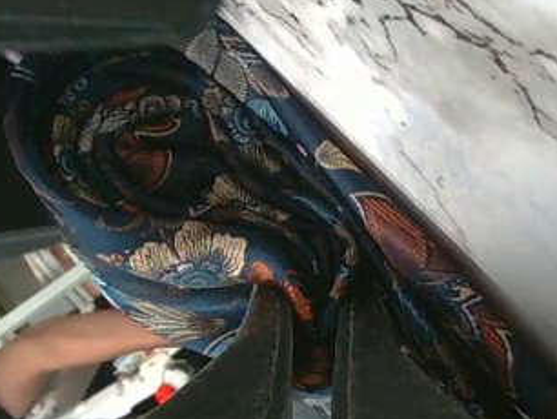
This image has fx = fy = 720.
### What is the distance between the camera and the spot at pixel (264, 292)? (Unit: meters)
The depth is 0.130 m.

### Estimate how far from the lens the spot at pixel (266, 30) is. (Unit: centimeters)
It's roughly 12.1 cm from the lens.

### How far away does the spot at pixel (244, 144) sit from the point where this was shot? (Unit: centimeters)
Looks like 13.7 cm.

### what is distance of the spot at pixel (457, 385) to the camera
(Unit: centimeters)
The camera is 11.7 cm from the spot at pixel (457, 385).

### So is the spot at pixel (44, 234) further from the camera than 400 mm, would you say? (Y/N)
N

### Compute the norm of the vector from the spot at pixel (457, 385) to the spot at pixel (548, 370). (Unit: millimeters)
Around 15 mm.

